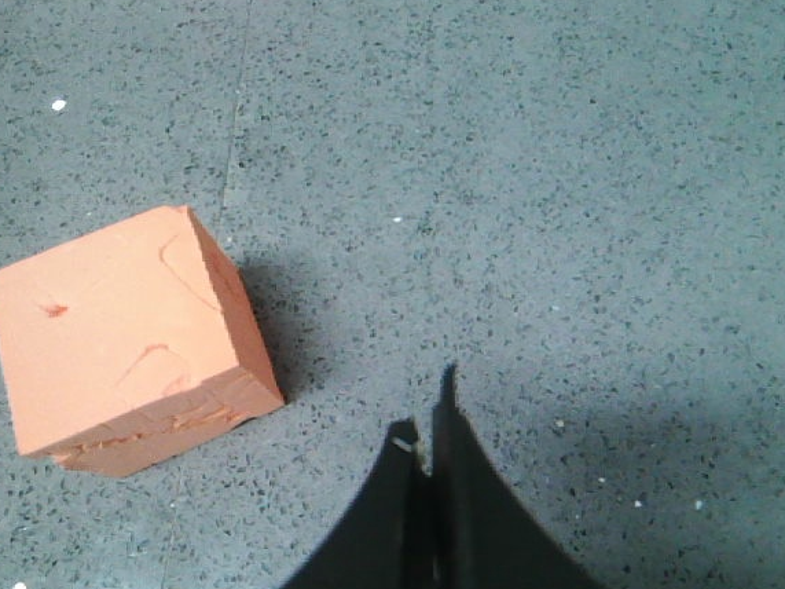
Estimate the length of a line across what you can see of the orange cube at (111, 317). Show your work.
Actual size ≈ 8.0 cm
Edge pixels: (81, 238), (165, 459)
Size in pixels = sqrt((165 - 81)^2 + (459 - 238)^2) = 236 px
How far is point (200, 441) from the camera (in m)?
0.240
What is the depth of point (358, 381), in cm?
25.1
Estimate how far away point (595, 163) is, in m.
0.282
